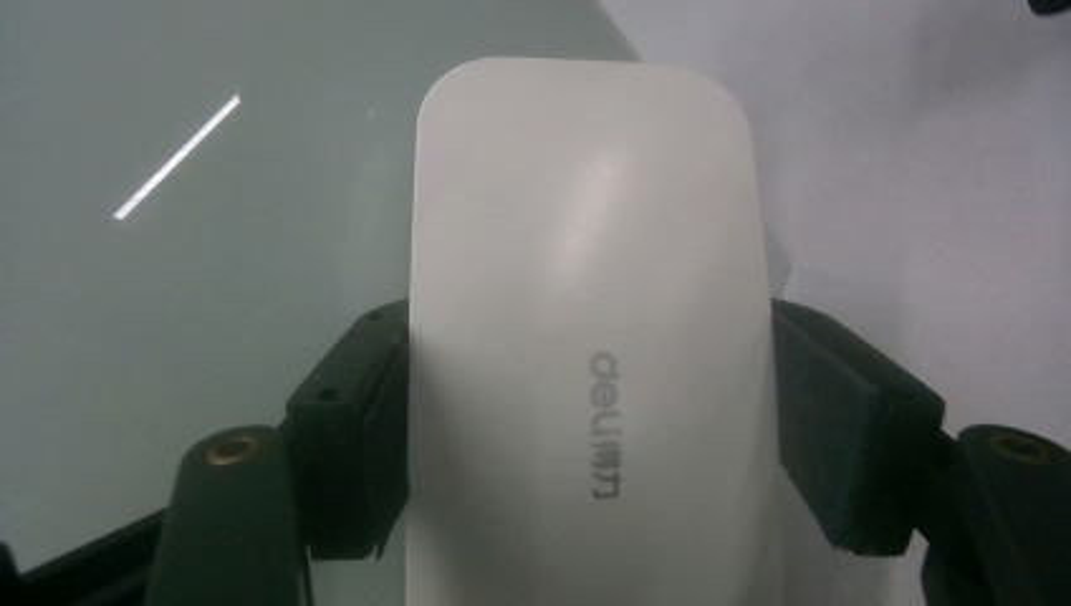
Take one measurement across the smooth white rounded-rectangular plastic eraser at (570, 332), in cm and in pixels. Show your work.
Actual span ≈ 5.6 cm
Edge pixels: (410, 332), (769, 332)
Apparent span = 769 - 410 = 359 px
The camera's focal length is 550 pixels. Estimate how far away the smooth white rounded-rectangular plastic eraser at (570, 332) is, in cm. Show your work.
Depth = focal length * actual span / apparent span = 550 * 5.6 / 359 = 8.6 cm
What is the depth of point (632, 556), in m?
0.076
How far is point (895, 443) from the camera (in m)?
0.064
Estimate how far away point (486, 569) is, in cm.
7.5
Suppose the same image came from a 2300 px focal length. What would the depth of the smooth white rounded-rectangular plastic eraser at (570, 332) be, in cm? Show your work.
Depth = focal length * actual span / apparent span = 2300 * 5.6 / 359 = 35.9 cm
